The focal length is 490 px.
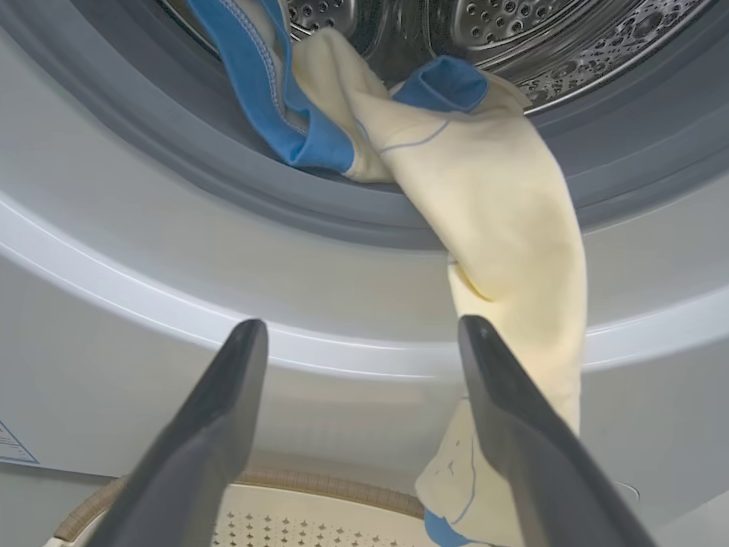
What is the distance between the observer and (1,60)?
0.170 meters

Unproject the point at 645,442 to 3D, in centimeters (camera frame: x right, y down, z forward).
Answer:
(16.3, 9.8, 28.0)

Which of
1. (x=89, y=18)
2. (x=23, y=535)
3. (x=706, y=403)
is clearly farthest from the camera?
(x=23, y=535)

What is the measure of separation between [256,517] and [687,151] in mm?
299

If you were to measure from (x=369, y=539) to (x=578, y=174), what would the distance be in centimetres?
24.3

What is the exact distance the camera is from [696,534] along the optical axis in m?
0.487

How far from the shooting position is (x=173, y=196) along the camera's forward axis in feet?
0.663

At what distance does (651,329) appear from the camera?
8.36 inches

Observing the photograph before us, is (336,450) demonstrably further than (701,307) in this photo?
Yes

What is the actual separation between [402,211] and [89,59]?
13.2 centimetres

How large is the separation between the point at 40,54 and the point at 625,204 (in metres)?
0.215

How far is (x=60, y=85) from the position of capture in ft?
0.584

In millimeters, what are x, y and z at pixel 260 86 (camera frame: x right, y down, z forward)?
(-41, -75, 194)

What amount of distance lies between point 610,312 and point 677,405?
0.077 m

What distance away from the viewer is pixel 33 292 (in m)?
0.214

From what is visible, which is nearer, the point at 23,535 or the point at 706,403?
the point at 706,403

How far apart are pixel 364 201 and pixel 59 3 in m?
0.130

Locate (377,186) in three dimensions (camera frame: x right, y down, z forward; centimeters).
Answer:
(0.5, -3.6, 20.3)

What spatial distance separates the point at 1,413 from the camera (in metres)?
0.299

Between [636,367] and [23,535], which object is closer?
[636,367]

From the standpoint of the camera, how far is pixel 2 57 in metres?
0.169

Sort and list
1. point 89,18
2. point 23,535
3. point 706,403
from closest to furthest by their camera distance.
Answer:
point 89,18 → point 706,403 → point 23,535

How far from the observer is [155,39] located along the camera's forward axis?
202 millimetres
